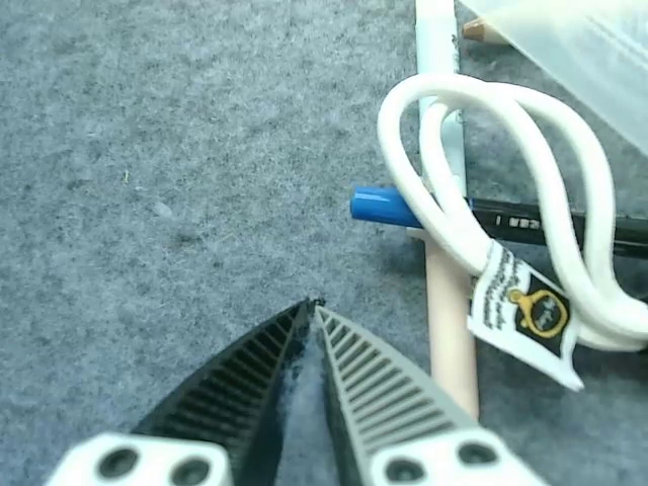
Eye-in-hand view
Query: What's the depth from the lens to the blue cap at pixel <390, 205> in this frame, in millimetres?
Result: 118 mm
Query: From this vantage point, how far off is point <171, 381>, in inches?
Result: 5.7 in
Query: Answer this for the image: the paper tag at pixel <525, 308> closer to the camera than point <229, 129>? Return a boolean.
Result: True
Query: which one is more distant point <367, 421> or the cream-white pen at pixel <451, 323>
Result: The cream-white pen at pixel <451, 323>
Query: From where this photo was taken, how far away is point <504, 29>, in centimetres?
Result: 13.8 cm
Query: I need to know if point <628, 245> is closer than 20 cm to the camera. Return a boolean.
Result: True
